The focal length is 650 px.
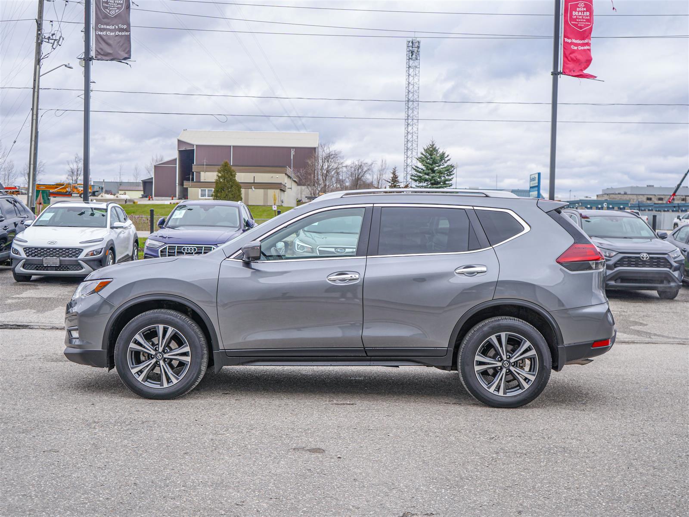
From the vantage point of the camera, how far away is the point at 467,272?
18.1ft

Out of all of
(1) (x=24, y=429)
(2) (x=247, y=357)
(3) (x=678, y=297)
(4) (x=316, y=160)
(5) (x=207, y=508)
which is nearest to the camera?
(5) (x=207, y=508)

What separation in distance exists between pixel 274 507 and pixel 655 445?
287 centimetres

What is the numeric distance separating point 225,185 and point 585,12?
47195 mm

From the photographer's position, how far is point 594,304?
554cm

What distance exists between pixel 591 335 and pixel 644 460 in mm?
1358

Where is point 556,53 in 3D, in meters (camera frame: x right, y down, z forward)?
(5.78, -5.61, 17.81)

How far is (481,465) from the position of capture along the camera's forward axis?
4.21 metres

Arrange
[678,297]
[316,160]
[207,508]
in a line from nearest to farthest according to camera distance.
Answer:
[207,508] < [678,297] < [316,160]

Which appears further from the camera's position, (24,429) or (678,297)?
(678,297)

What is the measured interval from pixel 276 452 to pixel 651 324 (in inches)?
344

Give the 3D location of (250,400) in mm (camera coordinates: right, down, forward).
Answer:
(-822, 1236, 5695)

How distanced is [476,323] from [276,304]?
5.68ft

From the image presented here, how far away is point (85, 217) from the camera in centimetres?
1473

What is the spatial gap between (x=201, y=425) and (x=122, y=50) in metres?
17.7

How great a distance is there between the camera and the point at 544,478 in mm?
4027

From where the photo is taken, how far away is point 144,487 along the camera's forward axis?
12.3ft

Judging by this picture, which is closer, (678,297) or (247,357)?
(247,357)

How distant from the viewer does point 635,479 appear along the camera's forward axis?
402 cm

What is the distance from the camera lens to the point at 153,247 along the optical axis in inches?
501

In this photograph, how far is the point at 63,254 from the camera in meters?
13.1

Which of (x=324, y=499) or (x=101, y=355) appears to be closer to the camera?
(x=324, y=499)

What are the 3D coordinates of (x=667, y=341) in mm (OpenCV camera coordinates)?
(4784, 1221, 9648)
